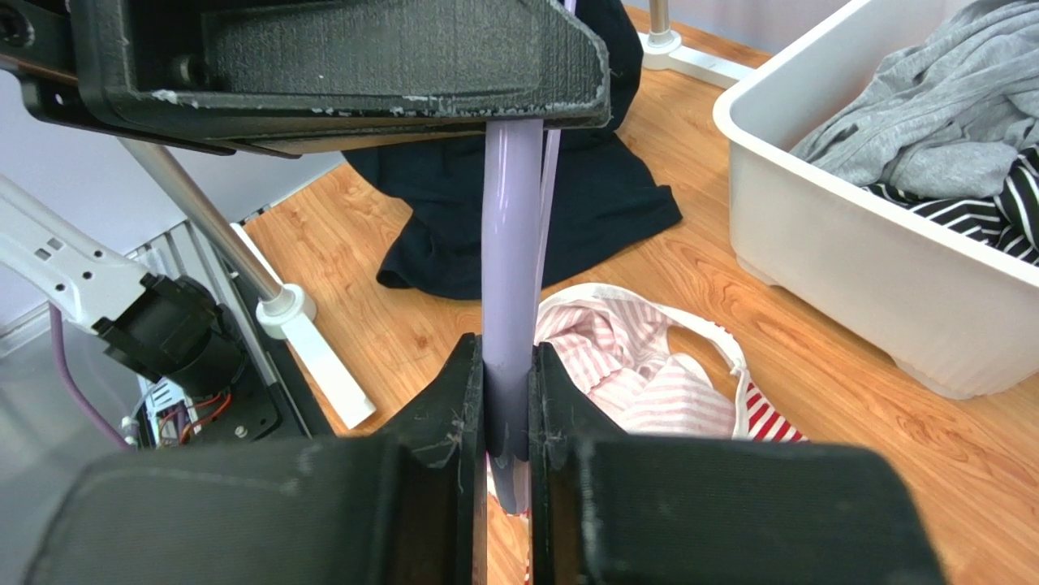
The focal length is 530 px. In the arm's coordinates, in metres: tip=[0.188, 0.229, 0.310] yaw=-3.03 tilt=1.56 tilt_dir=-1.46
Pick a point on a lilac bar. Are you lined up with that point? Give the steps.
Lilac bar: pixel (510, 163)
Where the gripper would land if it went straight down: (510, 350)
Error right in the picture ≈ 0.013 m
Error up in the picture ≈ -0.001 m
Picture right, in the arm's axes = (cos(yaw), sin(yaw)) = (cos(-3.03), sin(-3.03)) = (-0.994, -0.111)
Picture up, in the arm's axes = (-sin(yaw), cos(yaw)) = (0.111, -0.994)
Move = error right * picture right + error up * picture up = 0.013 * (-0.994, -0.111) + (-0.001) * (0.111, -0.994) = (-0.013, 0.000) m
Goal = tip + move = (0.188, 0.229) + (-0.013, 0.000) = (0.175, 0.229) m
Length of the move = sqrt((-0.013)^2 + 0.000^2) = 0.013 m
Lined up (within 0.02 m)? 0.013 < 0.02, so yes
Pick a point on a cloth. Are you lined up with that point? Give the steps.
Cloth: pixel (932, 132)
Where the gripper would land if it went straight down: (510, 350)
Error right in the picture ≈ 0.266 m
Error up in the picture ≈ 0.227 m
Picture right, in the arm's axes = (cos(yaw), sin(yaw)) = (cos(-3.03), sin(-3.03)) = (-0.994, -0.111)
Picture up, in the arm's axes = (-sin(yaw), cos(yaw)) = (0.111, -0.994)
Move = error right * picture right + error up * picture up = 0.266 * (-0.994, -0.111) + 0.227 * (0.111, -0.994) = (-0.239, -0.255) m
Goal = tip + move = (0.188, 0.229) + (-0.239, -0.255) = (-0.051, -0.026) m
Length of the move = sqrt((-0.239)^2 + (-0.255)^2) = 0.349 m
Lined up (within 0.02 m)? 0.349 >= 0.02, so no
